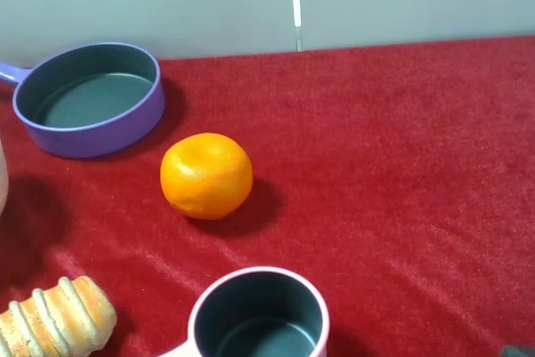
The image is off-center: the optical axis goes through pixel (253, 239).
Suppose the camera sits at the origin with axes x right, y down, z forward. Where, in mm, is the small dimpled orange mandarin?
[-35, -50, 467]
